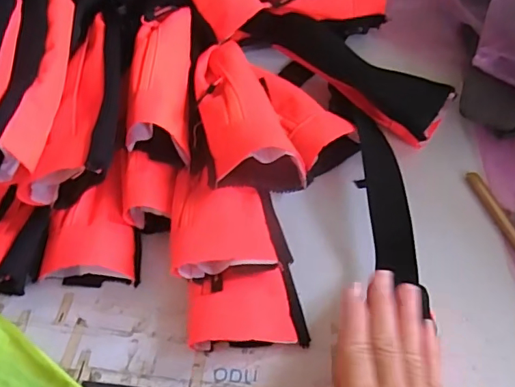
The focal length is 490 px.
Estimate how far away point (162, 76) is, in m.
0.49
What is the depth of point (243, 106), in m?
0.47
